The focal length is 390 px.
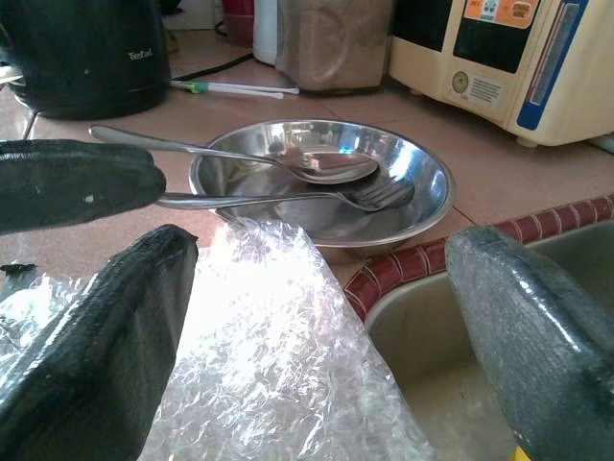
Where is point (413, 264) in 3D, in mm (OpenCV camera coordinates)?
(61, 23, 222)

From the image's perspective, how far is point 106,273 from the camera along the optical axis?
69 mm

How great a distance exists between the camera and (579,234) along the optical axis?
0.914 feet

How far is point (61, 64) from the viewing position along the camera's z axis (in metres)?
0.34

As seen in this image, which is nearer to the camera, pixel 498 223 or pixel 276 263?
pixel 276 263

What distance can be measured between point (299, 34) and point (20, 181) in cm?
38.0

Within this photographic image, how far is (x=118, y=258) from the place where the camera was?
0.247 feet

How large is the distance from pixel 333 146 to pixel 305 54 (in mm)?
179

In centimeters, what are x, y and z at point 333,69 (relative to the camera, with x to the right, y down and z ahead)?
(2.9, -17.1, 42.2)

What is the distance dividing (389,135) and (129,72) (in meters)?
0.26

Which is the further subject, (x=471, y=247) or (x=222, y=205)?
(x=222, y=205)

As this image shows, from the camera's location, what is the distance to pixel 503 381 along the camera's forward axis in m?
0.07

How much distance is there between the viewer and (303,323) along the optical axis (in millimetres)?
134

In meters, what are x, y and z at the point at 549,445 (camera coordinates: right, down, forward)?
(0.041, 0.037, 0.064)

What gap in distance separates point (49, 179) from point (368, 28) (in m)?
0.39

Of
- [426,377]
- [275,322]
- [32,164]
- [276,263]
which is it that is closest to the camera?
[32,164]

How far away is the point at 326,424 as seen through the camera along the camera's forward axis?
0.11m

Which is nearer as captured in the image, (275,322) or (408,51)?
(275,322)

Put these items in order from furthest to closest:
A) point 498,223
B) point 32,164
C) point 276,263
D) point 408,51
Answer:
point 408,51
point 498,223
point 276,263
point 32,164

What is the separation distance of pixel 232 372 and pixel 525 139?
1.108ft

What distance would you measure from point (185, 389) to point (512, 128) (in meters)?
0.32

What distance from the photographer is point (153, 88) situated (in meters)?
0.39

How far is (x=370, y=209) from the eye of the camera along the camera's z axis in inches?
10.11
